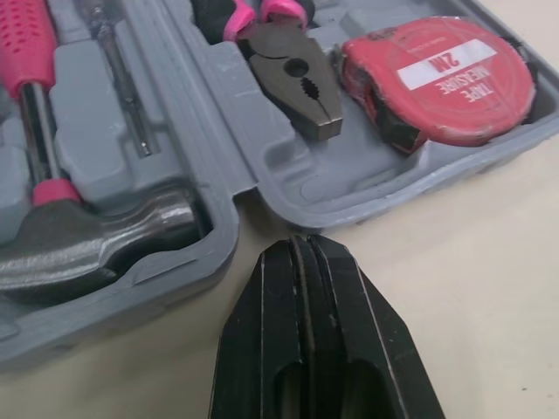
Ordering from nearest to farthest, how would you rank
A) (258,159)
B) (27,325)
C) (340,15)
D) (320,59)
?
(27,325) → (258,159) → (320,59) → (340,15)

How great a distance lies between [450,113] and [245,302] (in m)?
0.09

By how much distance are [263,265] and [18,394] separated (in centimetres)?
7.1

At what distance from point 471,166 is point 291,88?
0.212 ft

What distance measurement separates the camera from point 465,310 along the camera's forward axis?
10.2cm

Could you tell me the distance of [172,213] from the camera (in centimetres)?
9.6

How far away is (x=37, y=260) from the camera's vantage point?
87 mm

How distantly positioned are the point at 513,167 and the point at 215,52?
4.62 inches

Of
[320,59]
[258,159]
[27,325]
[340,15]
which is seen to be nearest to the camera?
[27,325]

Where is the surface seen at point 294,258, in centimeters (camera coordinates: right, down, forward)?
(0.4, 1.1, 8.0)

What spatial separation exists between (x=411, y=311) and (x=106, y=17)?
0.16 m

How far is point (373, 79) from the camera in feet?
0.40

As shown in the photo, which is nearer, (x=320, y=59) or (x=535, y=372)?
(x=535, y=372)

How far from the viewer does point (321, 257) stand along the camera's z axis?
0.258ft

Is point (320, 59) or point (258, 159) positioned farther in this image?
point (320, 59)

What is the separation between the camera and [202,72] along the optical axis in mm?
121

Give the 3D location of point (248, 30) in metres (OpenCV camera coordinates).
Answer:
(-0.012, -0.070, 0.133)

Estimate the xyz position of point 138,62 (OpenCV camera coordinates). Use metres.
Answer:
(-0.051, -0.053, 0.124)

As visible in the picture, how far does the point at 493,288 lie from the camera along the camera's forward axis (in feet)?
0.34

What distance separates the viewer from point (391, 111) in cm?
11.8

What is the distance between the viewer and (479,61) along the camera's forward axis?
0.12 meters

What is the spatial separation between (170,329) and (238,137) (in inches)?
2.36

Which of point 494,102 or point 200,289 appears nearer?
point 200,289
